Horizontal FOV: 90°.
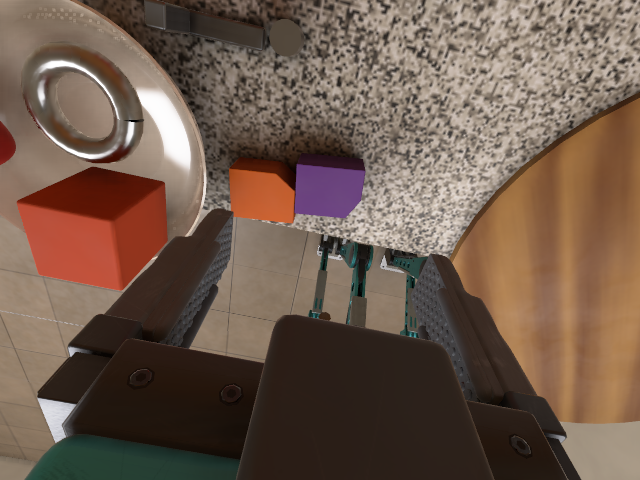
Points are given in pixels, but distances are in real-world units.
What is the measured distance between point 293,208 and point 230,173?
0.053 m

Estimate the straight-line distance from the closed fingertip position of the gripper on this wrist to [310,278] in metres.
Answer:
1.298

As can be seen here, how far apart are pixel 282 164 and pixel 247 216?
0.050 metres

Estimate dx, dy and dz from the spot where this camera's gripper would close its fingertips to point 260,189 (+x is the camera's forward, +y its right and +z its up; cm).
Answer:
(8.2, -4.9, 4.6)

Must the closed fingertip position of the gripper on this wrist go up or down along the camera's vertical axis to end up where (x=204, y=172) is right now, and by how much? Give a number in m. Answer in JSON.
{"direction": "up", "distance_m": 0.053}

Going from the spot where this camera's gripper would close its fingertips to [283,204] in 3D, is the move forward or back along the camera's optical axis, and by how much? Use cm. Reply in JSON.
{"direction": "forward", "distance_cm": 8.7}

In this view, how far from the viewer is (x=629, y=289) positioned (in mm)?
278

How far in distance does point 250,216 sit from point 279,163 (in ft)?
0.158

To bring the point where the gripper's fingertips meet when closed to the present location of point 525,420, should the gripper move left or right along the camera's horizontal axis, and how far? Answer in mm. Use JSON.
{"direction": "right", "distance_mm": 43}

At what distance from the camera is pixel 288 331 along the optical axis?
52 millimetres

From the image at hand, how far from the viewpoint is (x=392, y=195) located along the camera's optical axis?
0.268 m

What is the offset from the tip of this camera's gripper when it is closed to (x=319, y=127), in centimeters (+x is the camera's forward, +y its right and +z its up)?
(8.5, -0.4, 9.4)

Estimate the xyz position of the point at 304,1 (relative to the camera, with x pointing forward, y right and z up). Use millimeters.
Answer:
(205, -10, 154)

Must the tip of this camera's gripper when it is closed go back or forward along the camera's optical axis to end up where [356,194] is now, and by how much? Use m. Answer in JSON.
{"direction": "forward", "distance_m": 0.079}

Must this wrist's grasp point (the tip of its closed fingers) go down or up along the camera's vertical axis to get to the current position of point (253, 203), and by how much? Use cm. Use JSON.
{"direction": "up", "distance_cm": 3.6}

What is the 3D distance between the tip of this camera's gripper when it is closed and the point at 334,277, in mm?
1288

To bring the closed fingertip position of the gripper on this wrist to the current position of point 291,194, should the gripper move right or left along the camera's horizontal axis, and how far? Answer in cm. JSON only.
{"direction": "left", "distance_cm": 2.5}

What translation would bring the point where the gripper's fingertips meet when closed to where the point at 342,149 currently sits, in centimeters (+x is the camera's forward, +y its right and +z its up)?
(9.3, 1.4, 7.9)

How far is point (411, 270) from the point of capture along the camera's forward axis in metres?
0.972

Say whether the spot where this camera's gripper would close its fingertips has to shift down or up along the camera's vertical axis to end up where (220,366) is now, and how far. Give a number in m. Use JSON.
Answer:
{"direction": "down", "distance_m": 0.019}
